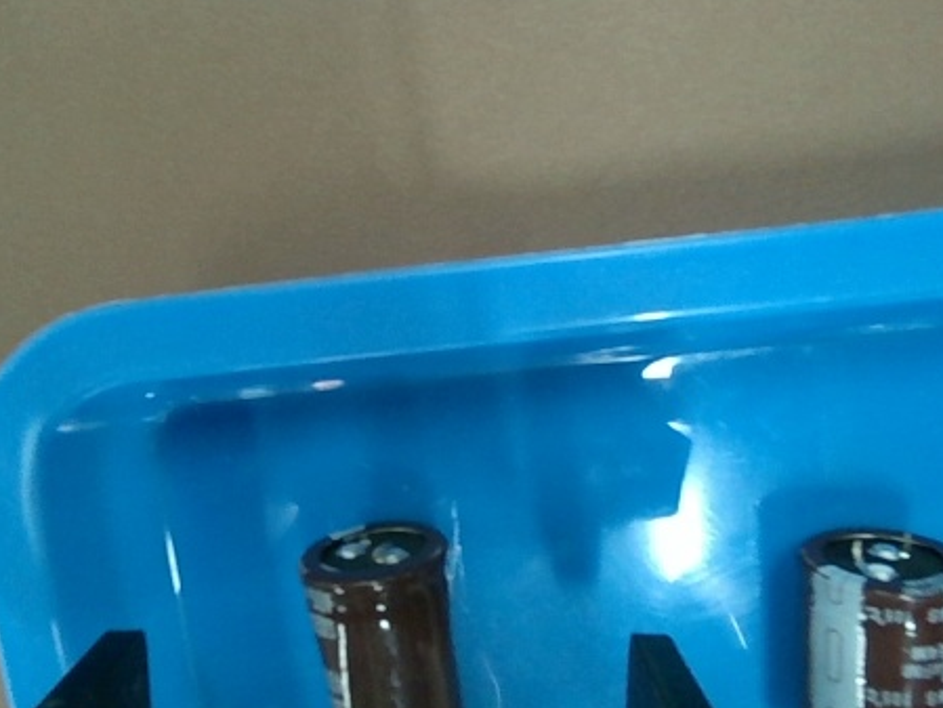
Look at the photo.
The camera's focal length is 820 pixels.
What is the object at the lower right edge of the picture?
It is a brown cylindrical capacitor with a pale stripe and metal terminals on its end.

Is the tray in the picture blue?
Yes, the tray is blue.

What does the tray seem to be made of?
It seems to be made of smooth, shiny plastic.

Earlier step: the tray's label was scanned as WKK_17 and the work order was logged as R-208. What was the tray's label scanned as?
WKK_17

